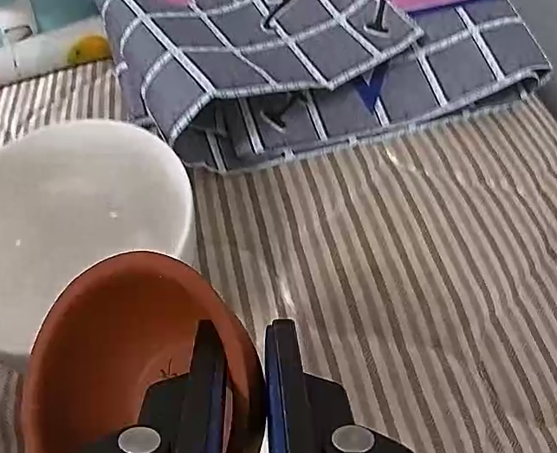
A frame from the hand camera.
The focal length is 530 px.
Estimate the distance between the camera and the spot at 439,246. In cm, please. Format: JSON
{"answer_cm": 25.7}
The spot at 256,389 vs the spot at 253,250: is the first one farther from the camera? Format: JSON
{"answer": false}
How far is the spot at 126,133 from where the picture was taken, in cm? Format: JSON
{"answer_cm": 23.5}
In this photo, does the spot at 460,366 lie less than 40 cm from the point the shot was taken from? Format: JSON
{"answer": true}
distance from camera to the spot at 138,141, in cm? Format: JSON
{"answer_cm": 23.3}
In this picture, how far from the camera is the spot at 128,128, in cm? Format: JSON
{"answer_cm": 23.5}
